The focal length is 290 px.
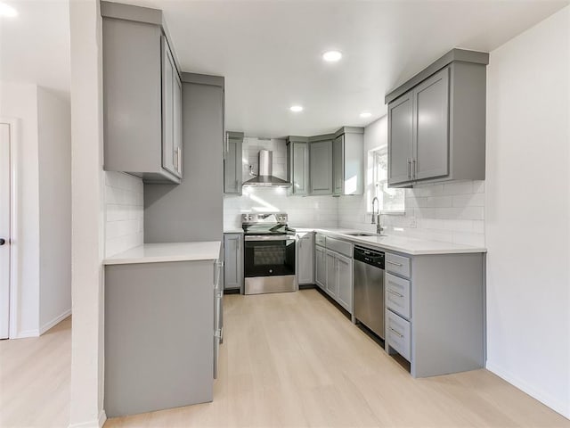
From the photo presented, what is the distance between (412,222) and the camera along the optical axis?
10.2 ft

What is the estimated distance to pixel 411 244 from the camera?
8.00ft

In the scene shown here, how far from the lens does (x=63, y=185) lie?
124 inches

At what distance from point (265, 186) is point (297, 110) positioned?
5.10ft

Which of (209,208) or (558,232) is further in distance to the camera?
(209,208)

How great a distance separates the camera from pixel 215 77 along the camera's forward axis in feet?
8.42

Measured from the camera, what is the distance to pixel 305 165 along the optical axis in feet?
15.5

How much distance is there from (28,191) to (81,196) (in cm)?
181

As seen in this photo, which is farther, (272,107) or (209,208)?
(272,107)

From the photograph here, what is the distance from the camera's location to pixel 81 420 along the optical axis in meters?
1.58

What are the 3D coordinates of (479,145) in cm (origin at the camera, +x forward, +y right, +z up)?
(225, 151, 53)

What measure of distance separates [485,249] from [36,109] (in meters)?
4.18

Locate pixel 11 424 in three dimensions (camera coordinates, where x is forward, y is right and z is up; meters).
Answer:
(1.64, -1.55, -1.20)

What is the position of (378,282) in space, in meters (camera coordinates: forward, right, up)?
(2.63, 0.85, -0.62)

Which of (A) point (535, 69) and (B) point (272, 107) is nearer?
(A) point (535, 69)

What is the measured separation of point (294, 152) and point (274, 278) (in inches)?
79.8

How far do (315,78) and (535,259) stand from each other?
218 cm

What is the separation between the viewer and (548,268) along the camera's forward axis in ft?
6.03

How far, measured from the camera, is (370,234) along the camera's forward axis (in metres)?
3.85

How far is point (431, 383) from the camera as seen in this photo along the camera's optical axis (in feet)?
6.74

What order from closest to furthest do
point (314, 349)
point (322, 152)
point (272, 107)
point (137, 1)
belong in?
point (137, 1)
point (314, 349)
point (272, 107)
point (322, 152)

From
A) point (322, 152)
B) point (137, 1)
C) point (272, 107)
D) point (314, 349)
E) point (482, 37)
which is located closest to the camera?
point (137, 1)

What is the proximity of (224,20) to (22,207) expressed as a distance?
2593mm
